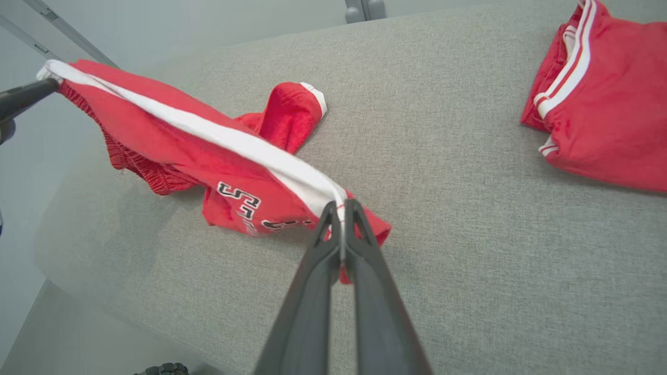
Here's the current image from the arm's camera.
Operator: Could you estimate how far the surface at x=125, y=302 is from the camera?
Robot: 316 mm.
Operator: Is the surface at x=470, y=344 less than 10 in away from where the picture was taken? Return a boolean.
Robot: True
